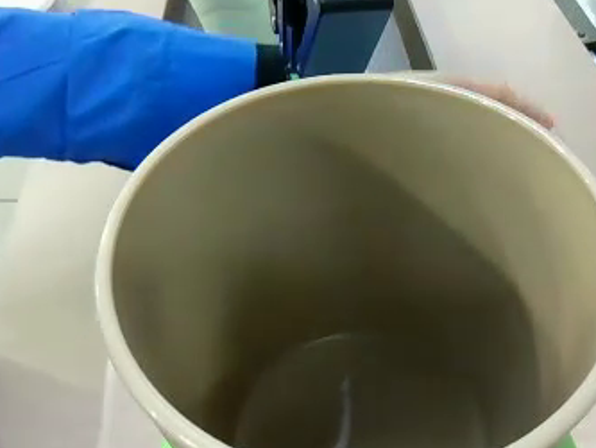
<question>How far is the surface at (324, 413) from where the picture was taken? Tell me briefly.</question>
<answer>The camera is 17.8 centimeters from the surface at (324, 413).</answer>
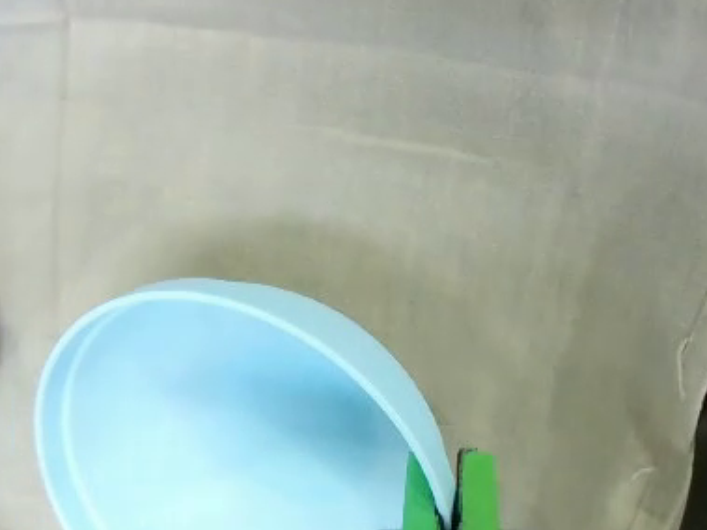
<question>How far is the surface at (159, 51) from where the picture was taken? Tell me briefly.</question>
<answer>The camera is 18.3 centimeters from the surface at (159, 51).</answer>
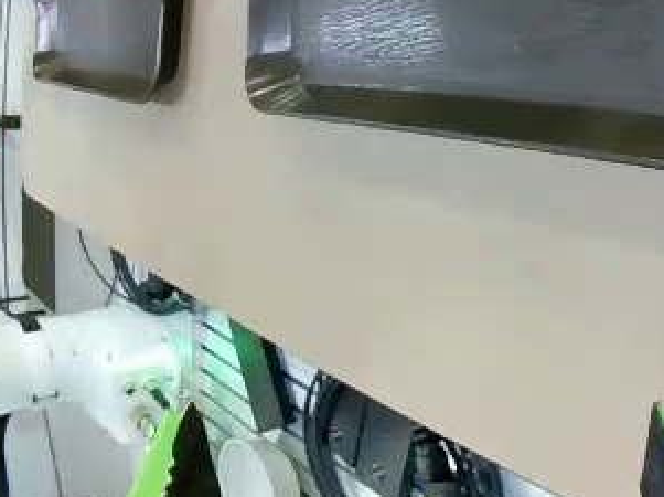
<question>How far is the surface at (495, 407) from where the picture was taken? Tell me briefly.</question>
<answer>The camera is 38.9 centimeters from the surface at (495, 407).</answer>
